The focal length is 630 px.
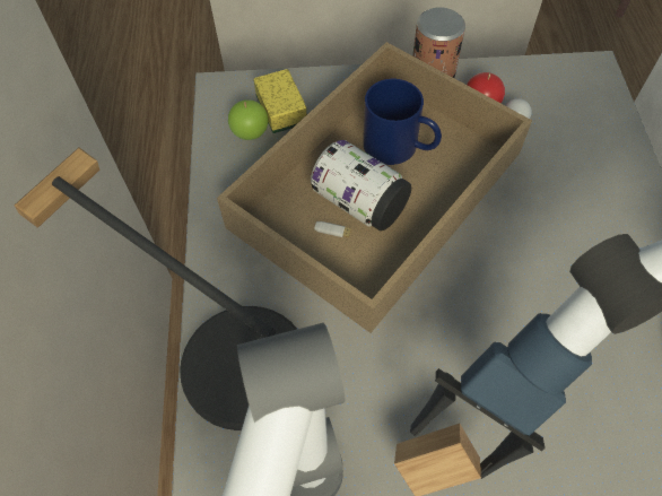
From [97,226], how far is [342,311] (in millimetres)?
549

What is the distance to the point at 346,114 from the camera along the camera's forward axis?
100.0cm

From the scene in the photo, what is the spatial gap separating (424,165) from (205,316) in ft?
1.291

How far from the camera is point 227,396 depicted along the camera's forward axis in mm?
766

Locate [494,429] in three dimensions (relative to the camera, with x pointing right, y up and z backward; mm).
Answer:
(196, -218, -759)

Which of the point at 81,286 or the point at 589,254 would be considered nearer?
the point at 589,254

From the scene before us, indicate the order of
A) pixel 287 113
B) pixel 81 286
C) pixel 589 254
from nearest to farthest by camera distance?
pixel 589 254 → pixel 287 113 → pixel 81 286

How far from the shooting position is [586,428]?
2.485 feet

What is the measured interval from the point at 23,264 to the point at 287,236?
0.352 meters

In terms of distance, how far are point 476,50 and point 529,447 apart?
113.8 cm

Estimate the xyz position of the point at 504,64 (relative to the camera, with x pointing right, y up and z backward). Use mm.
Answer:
(293, 310, -1068)

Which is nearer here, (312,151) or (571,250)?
(571,250)

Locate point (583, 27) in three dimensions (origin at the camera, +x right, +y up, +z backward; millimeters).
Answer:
(873, 762, -2177)

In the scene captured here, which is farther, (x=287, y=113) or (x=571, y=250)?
(x=287, y=113)

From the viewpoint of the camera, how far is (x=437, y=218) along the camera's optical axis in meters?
0.909

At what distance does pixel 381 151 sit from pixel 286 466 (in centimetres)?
60.6

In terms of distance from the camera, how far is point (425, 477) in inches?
25.99

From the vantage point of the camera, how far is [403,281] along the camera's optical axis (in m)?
0.812

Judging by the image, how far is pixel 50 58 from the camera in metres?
0.982

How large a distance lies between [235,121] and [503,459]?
23.59 inches

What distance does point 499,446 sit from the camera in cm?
65.7

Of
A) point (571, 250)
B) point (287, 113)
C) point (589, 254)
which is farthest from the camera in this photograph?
point (287, 113)

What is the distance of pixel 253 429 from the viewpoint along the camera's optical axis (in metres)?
0.416
